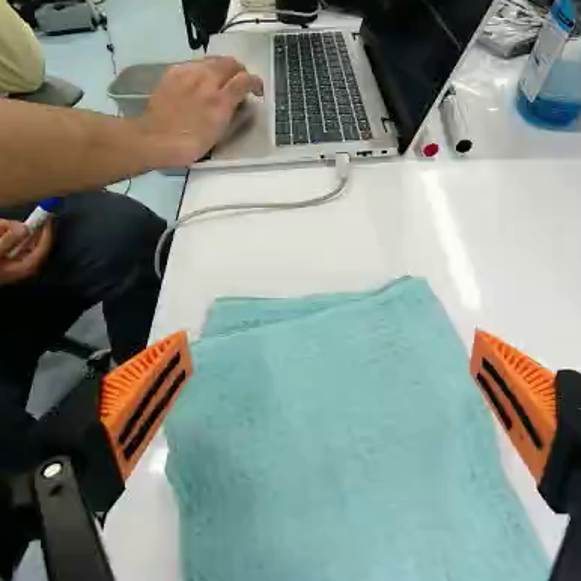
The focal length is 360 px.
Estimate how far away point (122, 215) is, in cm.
55.9
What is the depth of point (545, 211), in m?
0.329
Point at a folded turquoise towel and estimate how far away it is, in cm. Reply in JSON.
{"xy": [328, 443], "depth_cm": 20.1}
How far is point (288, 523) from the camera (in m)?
0.176
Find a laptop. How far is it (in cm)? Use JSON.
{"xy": [319, 91], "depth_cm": 44.0}
